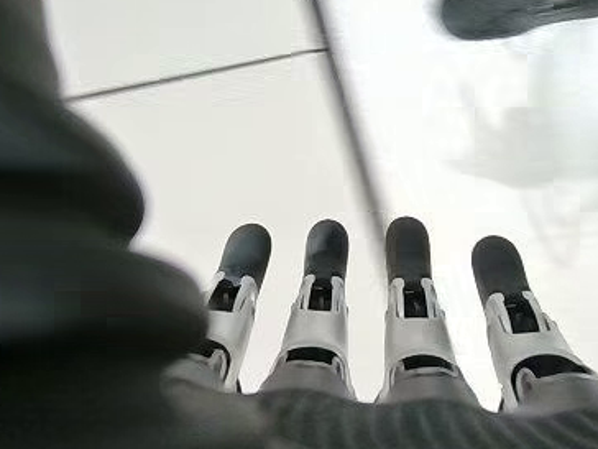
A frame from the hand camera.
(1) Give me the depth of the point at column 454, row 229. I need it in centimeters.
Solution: Estimated at 57.0 cm.
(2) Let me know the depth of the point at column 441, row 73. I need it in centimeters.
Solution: About 52.5 cm from the camera.
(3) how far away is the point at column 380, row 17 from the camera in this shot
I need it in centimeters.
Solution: The depth is 53.6 cm.
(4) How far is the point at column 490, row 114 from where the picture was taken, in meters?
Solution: Somewhere near 0.514 m.
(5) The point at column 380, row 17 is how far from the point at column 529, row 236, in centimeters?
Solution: About 29.2 cm apart.
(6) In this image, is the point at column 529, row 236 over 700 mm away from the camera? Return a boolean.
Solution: False
